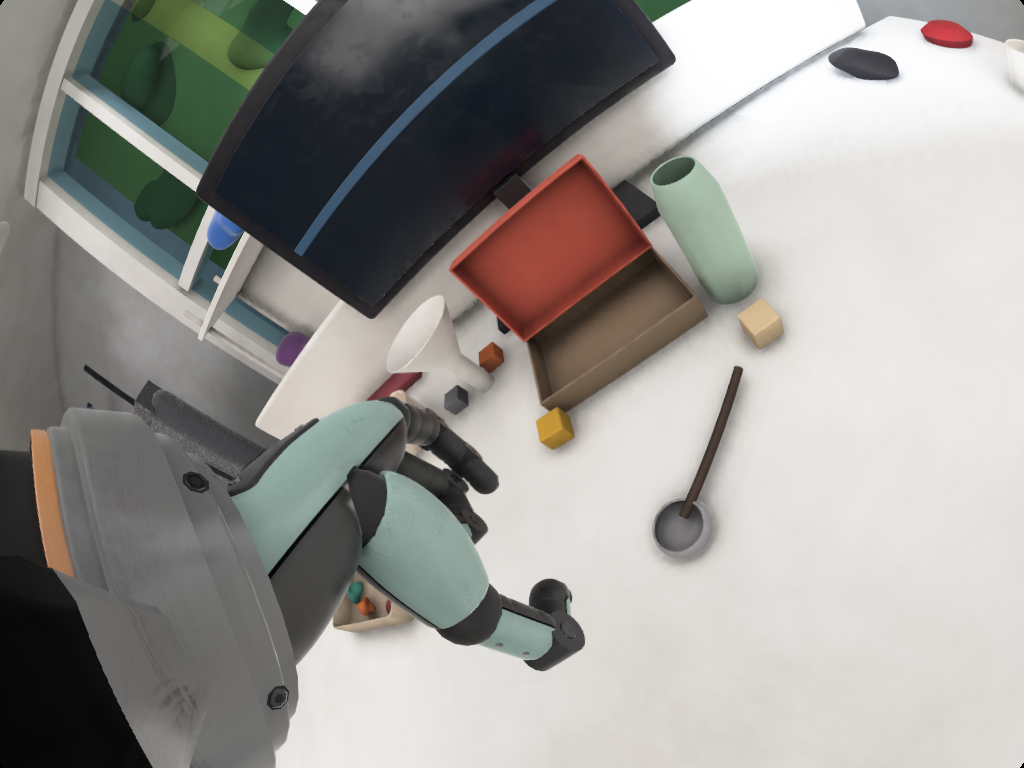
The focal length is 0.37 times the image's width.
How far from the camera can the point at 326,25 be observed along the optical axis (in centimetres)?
27.3

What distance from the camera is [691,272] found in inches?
14.01

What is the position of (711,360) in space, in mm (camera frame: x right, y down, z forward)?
(168, -20, 294)

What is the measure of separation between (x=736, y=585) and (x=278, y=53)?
70.4 cm

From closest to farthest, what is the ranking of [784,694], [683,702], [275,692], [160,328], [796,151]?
[275,692] < [784,694] < [683,702] < [796,151] < [160,328]

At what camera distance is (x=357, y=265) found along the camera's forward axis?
51.3 centimetres

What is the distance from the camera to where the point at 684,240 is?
0.269 meters

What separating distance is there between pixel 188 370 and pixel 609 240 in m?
2.616

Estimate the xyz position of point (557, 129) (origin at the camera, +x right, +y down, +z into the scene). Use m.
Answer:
(0.058, -0.323, 0.412)

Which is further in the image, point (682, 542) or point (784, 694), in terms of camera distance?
point (682, 542)

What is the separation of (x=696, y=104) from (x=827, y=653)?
65.6 cm

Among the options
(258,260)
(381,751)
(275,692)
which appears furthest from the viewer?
(258,260)

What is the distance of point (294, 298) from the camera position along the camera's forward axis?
1097 millimetres

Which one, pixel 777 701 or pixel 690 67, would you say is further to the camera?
pixel 690 67

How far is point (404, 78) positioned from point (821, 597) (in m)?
0.614

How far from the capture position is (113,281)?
1311 mm

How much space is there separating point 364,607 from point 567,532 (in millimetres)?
304

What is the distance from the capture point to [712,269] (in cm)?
27.8

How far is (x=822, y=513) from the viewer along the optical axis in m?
0.176

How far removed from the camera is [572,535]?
30.4 cm

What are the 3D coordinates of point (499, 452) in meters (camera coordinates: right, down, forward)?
(-0.014, 0.077, 0.425)

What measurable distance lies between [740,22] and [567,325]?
565 mm
